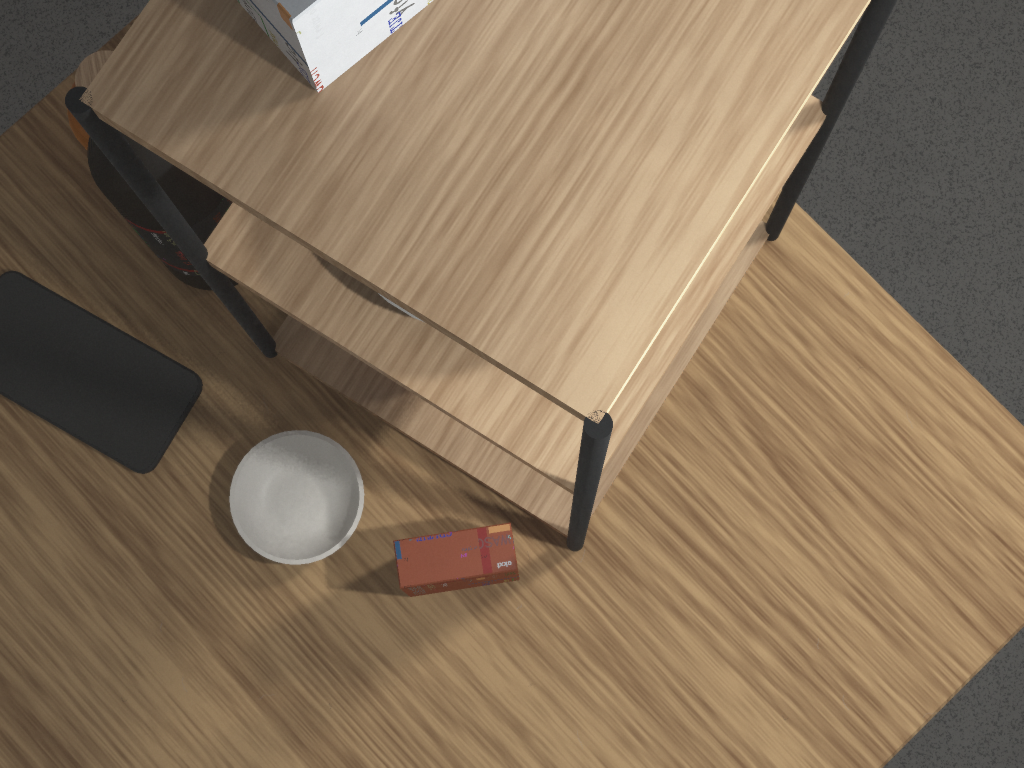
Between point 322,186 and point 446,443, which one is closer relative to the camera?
point 322,186

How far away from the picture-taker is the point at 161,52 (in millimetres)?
690

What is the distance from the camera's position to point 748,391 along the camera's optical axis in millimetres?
1159

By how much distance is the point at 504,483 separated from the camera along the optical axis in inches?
44.78

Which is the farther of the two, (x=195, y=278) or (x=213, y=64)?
(x=195, y=278)

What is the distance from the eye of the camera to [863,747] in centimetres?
111.7

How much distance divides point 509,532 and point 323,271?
224 millimetres

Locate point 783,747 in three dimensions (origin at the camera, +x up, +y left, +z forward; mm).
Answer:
(-230, -172, 1118)

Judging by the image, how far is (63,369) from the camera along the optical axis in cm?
116.1

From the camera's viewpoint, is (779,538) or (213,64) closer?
(213,64)

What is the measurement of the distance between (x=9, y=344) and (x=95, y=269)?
0.07 metres

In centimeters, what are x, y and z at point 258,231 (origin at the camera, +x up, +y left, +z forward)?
(8.0, 13.2, 92.3)

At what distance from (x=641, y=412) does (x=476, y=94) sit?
0.49 meters

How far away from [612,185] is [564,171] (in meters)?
0.02

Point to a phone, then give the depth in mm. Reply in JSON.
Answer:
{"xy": [90, 375], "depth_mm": 1160}

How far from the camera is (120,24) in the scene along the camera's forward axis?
2046 millimetres

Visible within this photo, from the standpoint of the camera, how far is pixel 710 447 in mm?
1153

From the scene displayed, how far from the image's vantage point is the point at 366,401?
1.15 metres
